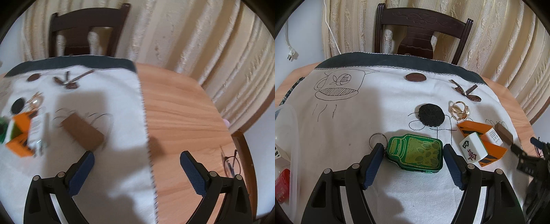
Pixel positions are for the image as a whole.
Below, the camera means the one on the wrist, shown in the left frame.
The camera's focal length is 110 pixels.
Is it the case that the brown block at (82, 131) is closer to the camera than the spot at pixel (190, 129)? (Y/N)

Y

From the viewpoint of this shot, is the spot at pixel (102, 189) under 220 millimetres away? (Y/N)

Y

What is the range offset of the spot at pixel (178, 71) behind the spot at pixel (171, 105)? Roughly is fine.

231 millimetres

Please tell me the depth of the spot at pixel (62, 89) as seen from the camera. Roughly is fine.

163 millimetres

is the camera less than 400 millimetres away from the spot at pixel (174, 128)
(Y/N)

Y

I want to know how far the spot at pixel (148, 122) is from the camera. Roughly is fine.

170 millimetres

